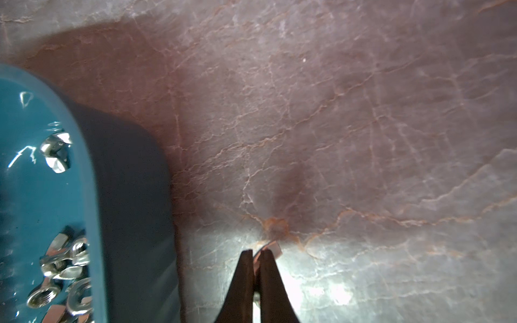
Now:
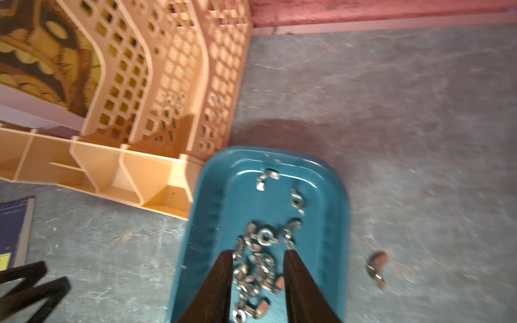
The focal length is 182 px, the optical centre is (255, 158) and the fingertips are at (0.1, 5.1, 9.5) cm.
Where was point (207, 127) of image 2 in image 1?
out of view
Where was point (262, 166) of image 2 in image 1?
[44, 130]
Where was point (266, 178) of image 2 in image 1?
[55, 148]
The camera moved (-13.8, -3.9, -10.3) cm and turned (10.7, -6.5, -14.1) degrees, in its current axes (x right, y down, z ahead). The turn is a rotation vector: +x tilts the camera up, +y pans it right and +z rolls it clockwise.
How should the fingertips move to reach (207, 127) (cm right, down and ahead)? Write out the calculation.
In image 1: out of view, so can't triangulate
Estimated depth ≈ 22.6 cm
Right of the camera ≈ -5.9 cm
Down from the camera ≈ -3.6 cm
From the fingertips = (right, down, depth) - fingertips = (-5.9, -3.6, 22.6) - (0.1, 5.1, 9.5) = (-6.0, -8.7, 13.1) cm
Would closing now pinch that exact spot? no
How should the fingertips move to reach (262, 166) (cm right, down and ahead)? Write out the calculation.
In image 1: (44, 130)
Lens distortion: small
Corrected for the turn = (44, 130) rotated by (-10.7, 6.5, 14.1) degrees = (99, 124)
Parallax in x = 99 - 262 = -163 px
Pixels from centre = 99 - 255 = -156 px
Depth = (focal length * move right - pixels from centre * move ahead) / parallax = (182 * (-13.8) - (-156) * (-10.3)) / (-163) = (-2511.6 - 1606.8) / (-163) = -4118.4 / (-163) = 25.3 cm
Right of the camera = (x - centre x) * depth / focal length = (262 - 255) * 25.3 / 182 = 1.0 cm
Down from the camera = (y - centre y) * depth / focal length = (166 - 158) * 25.3 / 182 = 1.1 cm
From the fingertips = (right, down, depth) - fingertips = (1.0, 1.1, 25.3) - (0.1, 5.1, 9.5) = (0.9, -4.0, 15.8) cm
Would closing now pinch that exact spot? no
